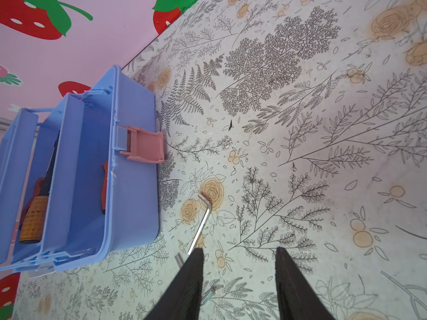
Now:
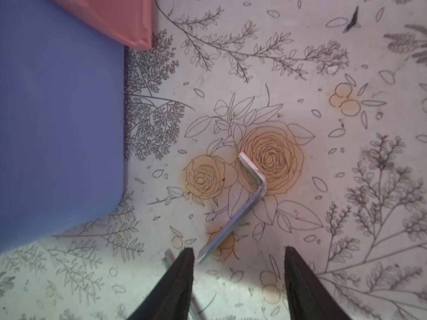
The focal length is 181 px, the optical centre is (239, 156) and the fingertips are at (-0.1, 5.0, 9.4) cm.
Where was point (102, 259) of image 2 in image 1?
[152, 267]
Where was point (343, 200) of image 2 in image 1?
[241, 202]
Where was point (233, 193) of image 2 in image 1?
[200, 214]
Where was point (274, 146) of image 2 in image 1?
[212, 186]
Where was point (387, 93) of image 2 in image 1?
[247, 149]
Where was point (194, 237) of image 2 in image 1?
[187, 242]
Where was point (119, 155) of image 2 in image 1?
[156, 210]
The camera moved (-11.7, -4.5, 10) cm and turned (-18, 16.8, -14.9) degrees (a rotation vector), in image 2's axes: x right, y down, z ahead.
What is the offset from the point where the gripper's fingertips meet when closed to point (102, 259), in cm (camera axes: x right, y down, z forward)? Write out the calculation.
Match in image 1: (152, 267)
Lens distortion: small
With the camera's turn undone = (152, 267) rotated by (18, -16.8, 14.9) degrees = (68, 181)
Shift in y = 181 - 259 = -78 px
Pixels from centre = 181 - 156 = 25 px
Depth = (focal length × move down - pixels from centre × move ahead) / shift = (181 × (-4.5) - 25 × 10) / (-78) = (-814.5 - 250) / (-78) = -1064.5 / (-78) = 13.6 cm
Right of the camera ≈ -10.3 cm
Down from the camera ≈ 7.3 cm
From the fingertips = (right, down, depth) - fingertips = (-10.3, 7.3, 13.6) - (-0.1, 5.0, 9.4) = (-10.2, 2.3, 4.2) cm
Between the fingers? no
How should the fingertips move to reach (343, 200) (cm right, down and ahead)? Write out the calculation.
Match in image 1: (241, 202)
Lens distortion: small
With the camera's turn undone = (241, 202) rotated by (18, -16.8, 14.9) degrees = (183, 137)
Shift in x = 183 - 343 = -160 px
Pixels from centre = 183 - 239 = -56 px
Depth = (focal length × move right - pixels from centre × move ahead) / shift = (181 × (-11.7) - (-56) × 10) / (-160) = (-2117.7 - (-560)) / (-160) = -1557.7 / (-160) = 9.7 cm
Right of the camera ≈ 5.6 cm
Down from the camera ≈ 2.2 cm
From the fingertips = (right, down, depth) - fingertips = (5.6, 2.2, 9.7) - (-0.1, 5.0, 9.4) = (5.7, -2.8, 0.3) cm
Between the fingers? no
